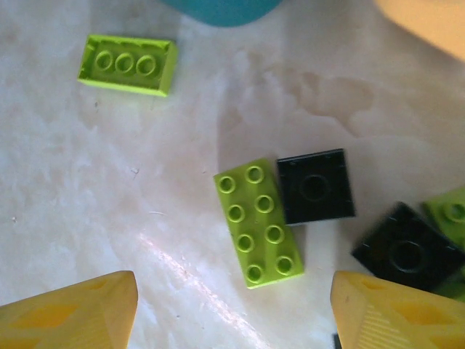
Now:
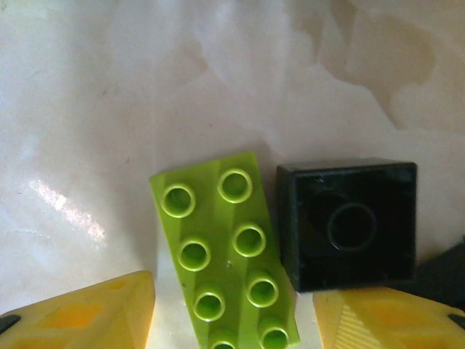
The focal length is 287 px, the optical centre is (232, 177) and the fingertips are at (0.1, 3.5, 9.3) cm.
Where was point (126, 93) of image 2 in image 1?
[202, 138]
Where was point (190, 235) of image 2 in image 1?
[234, 203]
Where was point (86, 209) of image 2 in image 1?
[185, 199]
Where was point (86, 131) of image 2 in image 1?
[184, 159]
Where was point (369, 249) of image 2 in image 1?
[326, 200]
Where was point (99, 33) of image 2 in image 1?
[190, 112]
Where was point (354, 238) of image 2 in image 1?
[317, 194]
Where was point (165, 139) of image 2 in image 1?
[222, 158]
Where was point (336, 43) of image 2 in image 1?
[310, 97]
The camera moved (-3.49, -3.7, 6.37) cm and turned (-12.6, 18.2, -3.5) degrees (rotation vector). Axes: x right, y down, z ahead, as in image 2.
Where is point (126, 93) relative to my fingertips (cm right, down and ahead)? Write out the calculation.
Same point in image 1: (202, 138)
Lens distortion: small
Corrected for the turn = (202, 138) rotated by (12.6, -18.2, 3.5) degrees = (103, 58)
Shift in y = 58 − 93 = -35 px
Pixels from centre = 58 − 177 = -119 px
Depth = (focal length × move down − pixels from centre × move ahead) ÷ shift = (287 × (-3.7) − (-119) × 6.37) ÷ (-35) = (-1061.9 − (-758.03)) ÷ (-35) = -303.87 ÷ (-35) = 8.7 cm
Right of the camera = (x − centre x) × depth ÷ focal length = (126 − 232) × 8.7 ÷ 287 = -3.2 cm
Down from the camera = (y − centre y) × depth ÷ focal length = (93 − 177) × 8.7 ÷ 287 = -2.5 cm
Offset = (right, down, depth) − fingertips = (-3.2, -2.5, 8.7) − (0.1, 3.5, 9.3) = (-3.3, -6.0, -0.6) cm
Between the fingers? no
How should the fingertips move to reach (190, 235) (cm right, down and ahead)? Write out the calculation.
Same point in image 1: (234, 203)
Lens distortion: small
Corrected for the turn = (234, 203) rotated by (12.6, -18.2, 3.5) degrees = (140, 136)
Shift in y = 136 − 235 = -99 px
Pixels from centre = 136 − 177 = -41 px
Depth = (focal length × move down − pixels from centre × move ahead) ÷ shift = (287 × (-3.7) − (-41) × 6.37) ÷ (-99) = (-1061.9 − (-261.17)) ÷ (-99) = -800.73 ÷ (-99) = 8.1 cm
Right of the camera = (x − centre x) × depth ÷ focal length = (190 − 232) × 8.1 ÷ 287 = -1.2 cm
Down from the camera = (y − centre y) × depth ÷ focal length = (235 − 177) × 8.1 ÷ 287 = 1.6 cm
Offset = (right, down, depth) − fingertips = (-1.2, 1.6, 8.1) − (0.1, 3.5, 9.3) = (-1.3, -1.9, -1.2) cm
Between the fingers? no
